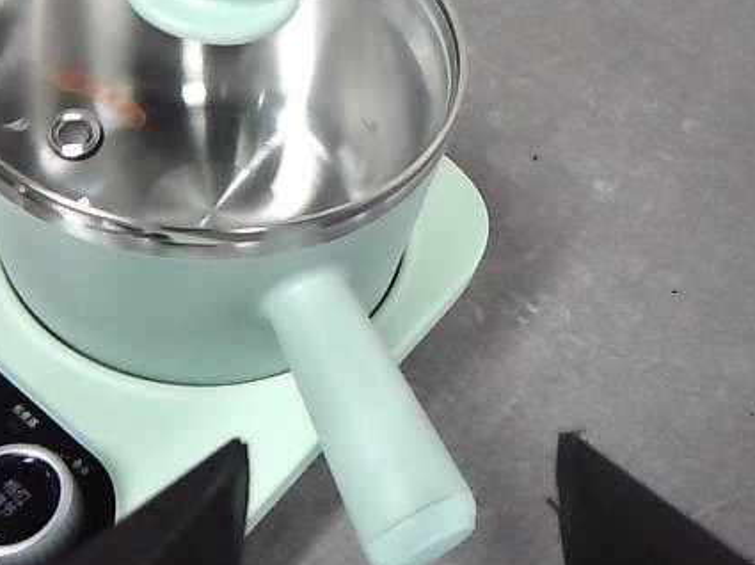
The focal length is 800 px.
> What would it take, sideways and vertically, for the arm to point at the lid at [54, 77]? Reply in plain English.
Shift it 105 millimeters to the left and 39 millimeters up.
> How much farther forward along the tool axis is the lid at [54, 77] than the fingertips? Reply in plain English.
143 millimeters forward.
